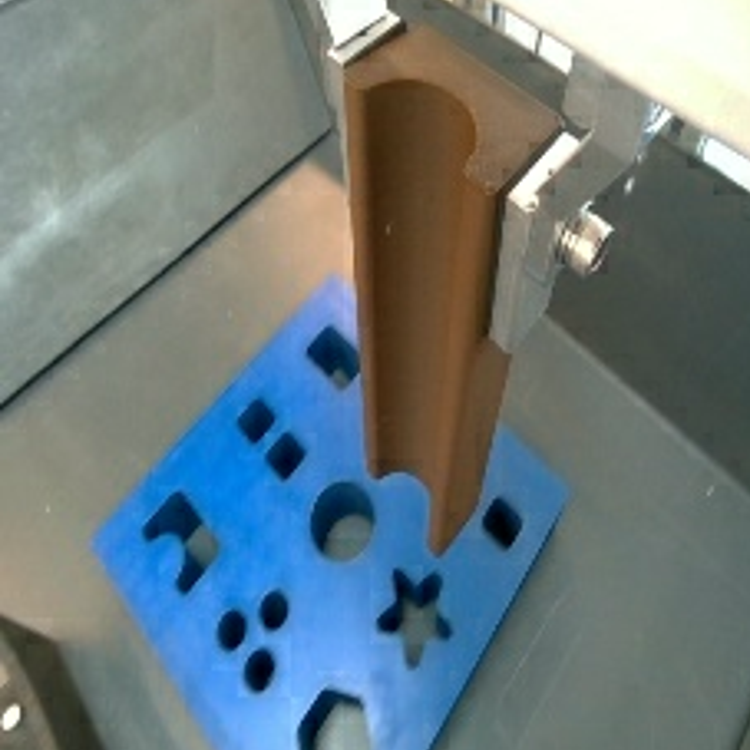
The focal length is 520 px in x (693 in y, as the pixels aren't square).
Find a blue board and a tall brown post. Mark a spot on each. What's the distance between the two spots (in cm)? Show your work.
Blue board: at (232, 556), depth: about 33.3 cm
Tall brown post: at (437, 140), depth: about 12.7 cm
Offset across the image: about 18.5 cm
Depth offset = 33.3 - 12.7 = 20.6 cm
Total distance = sqrt(offset across the image^2 + depth offset^2) = sqrt(18.5^2 + 20.6^2) = 27.7 cm
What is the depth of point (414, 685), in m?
0.298
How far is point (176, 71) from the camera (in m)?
0.504
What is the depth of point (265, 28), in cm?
54.6
